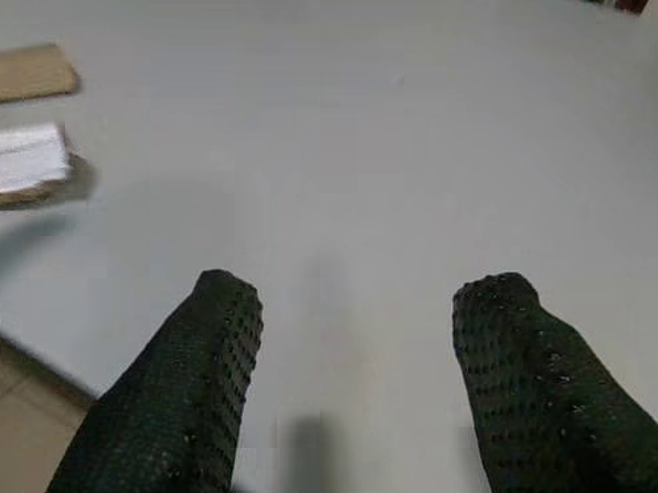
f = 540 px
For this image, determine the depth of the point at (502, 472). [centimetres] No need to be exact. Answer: 8 cm or so.
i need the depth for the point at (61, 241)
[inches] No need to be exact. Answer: About 7 in.
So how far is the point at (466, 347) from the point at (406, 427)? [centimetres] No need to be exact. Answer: Just about 6 cm.
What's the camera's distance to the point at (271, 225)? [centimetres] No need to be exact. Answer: Estimated at 21 cm.
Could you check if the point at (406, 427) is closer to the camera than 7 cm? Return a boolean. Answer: False
